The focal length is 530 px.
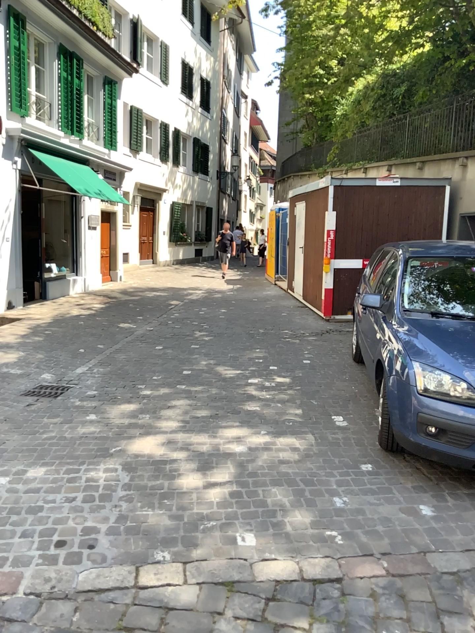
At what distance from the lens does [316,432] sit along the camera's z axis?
405 centimetres

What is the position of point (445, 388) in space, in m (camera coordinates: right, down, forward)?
(1.28, 0.45, 3.25)

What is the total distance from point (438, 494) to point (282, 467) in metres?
0.96

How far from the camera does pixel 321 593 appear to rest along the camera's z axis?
89.8 inches

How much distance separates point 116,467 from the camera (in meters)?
3.40

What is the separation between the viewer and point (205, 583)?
2.32 m

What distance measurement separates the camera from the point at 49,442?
12.4 feet

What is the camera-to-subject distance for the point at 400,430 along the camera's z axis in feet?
10.8

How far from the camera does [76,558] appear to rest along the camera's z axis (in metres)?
2.46

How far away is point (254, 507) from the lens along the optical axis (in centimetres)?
295

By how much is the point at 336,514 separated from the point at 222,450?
1.03 metres

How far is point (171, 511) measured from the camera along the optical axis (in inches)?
113

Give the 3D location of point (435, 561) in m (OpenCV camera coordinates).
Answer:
(0.95, 1.19, 2.53)

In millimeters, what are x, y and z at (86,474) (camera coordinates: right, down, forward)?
(-950, 1002, 3291)

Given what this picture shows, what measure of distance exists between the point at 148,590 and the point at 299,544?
787 mm
